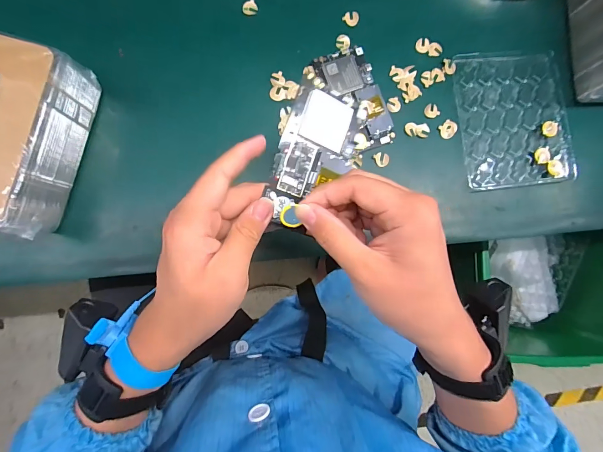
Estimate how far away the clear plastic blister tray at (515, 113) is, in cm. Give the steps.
Opposite edges: (501, 54), (522, 186)
True size ~ 17.2 cm
Size in the image = sqrt((522 - 501)**2 + (186 - 54)**2) = 134 px
Focal length ~ 330 px
Depth = focal length * true size / size in the image = 330 * 17.2 / 134 = 42.4 cm
